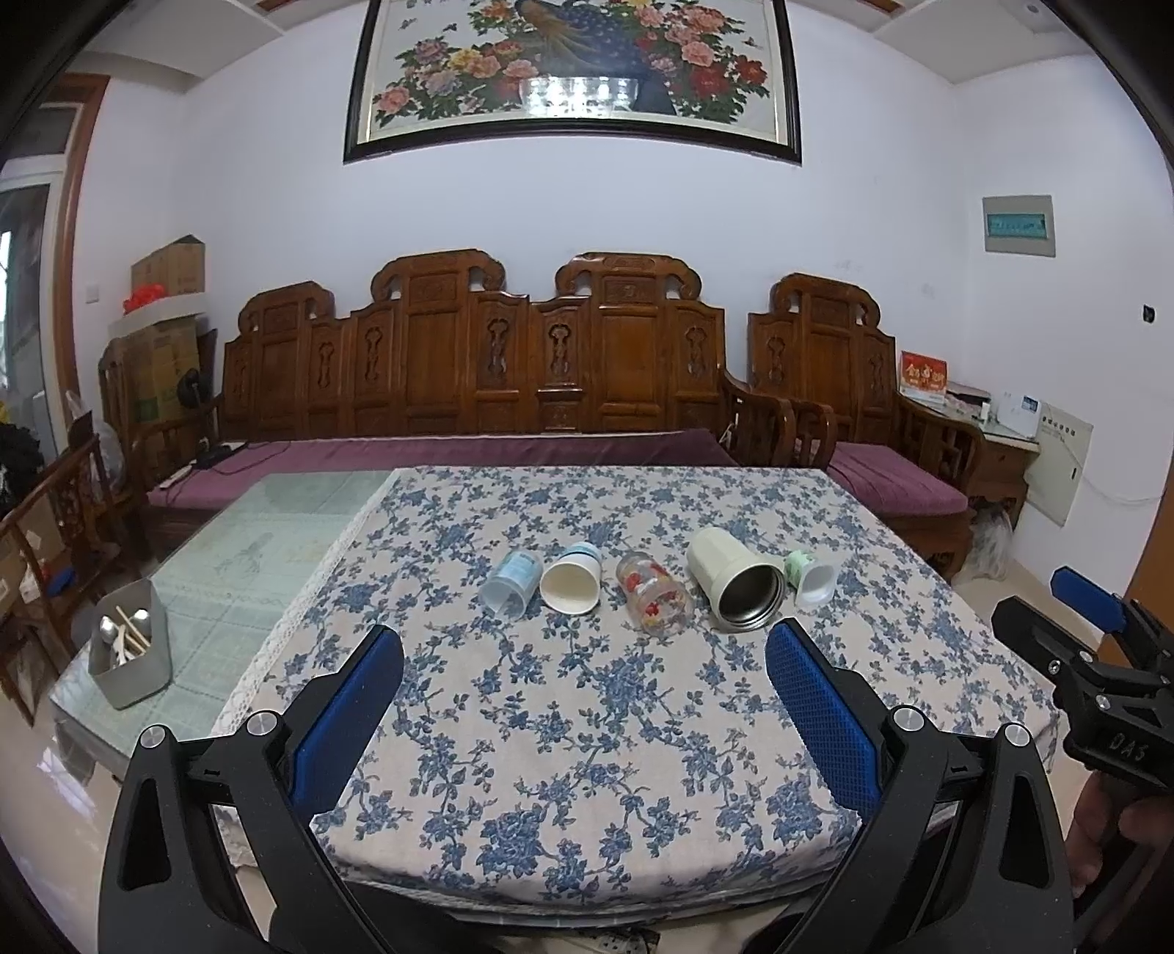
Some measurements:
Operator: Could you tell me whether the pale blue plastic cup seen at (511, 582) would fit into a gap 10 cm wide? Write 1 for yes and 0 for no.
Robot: 1
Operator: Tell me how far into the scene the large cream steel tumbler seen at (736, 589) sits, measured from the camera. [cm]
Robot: 51.9 cm
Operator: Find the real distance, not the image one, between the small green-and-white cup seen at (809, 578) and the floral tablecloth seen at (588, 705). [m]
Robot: 0.330 m
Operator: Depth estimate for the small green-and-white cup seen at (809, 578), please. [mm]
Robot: 531 mm
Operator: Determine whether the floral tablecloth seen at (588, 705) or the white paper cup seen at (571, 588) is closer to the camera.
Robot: The floral tablecloth
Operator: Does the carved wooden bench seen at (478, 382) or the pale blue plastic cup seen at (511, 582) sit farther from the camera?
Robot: The carved wooden bench
